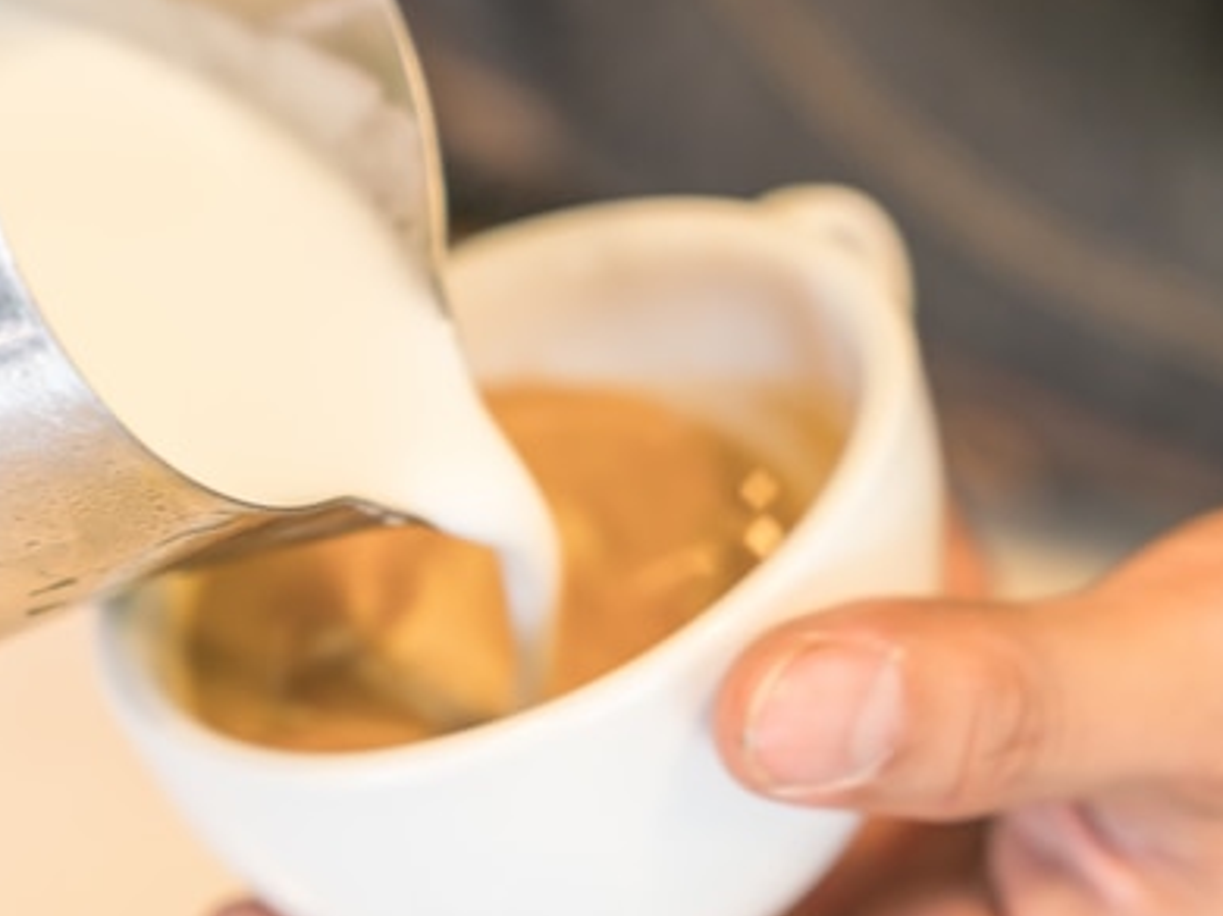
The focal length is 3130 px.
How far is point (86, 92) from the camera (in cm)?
33.5
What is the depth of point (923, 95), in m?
0.451
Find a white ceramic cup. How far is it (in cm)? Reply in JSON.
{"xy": [635, 741], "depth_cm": 31.5}
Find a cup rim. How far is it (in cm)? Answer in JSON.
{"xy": [685, 641], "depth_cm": 31.6}
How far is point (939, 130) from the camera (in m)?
0.453
